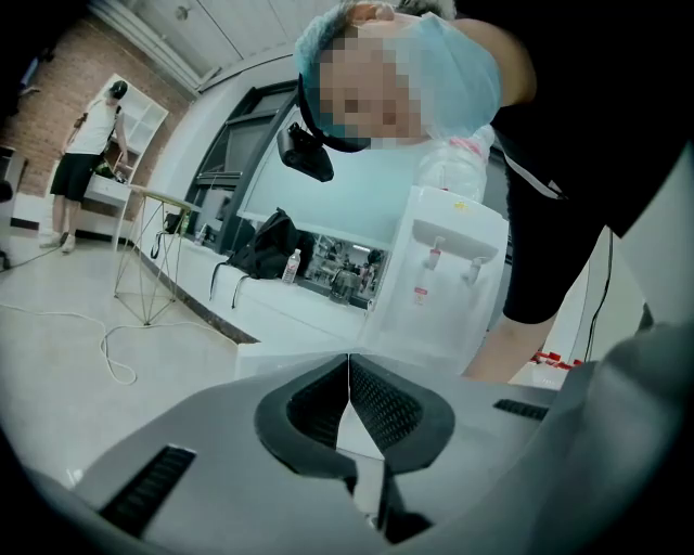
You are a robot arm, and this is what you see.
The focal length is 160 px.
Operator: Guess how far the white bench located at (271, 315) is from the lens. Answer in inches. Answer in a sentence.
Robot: The depth of the white bench located at (271, 315) is 32 inches.
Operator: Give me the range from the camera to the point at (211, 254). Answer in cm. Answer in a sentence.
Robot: The distance from the camera to the point at (211, 254) is 111 centimeters.
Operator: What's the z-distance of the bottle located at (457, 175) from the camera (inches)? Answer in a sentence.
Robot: The bottle located at (457, 175) lies at roughly 17 inches from the camera.
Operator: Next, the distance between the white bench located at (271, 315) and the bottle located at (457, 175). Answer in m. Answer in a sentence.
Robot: Taking depth into account, the white bench located at (271, 315) and the bottle located at (457, 175) are 1.01 meters apart.
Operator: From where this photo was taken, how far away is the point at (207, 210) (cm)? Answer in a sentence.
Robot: In this image, the depth of the point at (207, 210) is roughly 152 centimeters.
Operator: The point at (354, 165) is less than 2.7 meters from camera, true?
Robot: Yes
